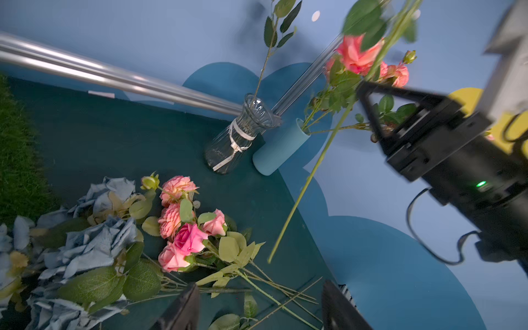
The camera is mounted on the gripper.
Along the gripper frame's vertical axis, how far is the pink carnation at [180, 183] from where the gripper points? 3.7 inches down
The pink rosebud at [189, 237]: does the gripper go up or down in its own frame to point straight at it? down
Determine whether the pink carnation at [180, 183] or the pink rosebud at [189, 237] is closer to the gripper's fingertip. the pink rosebud
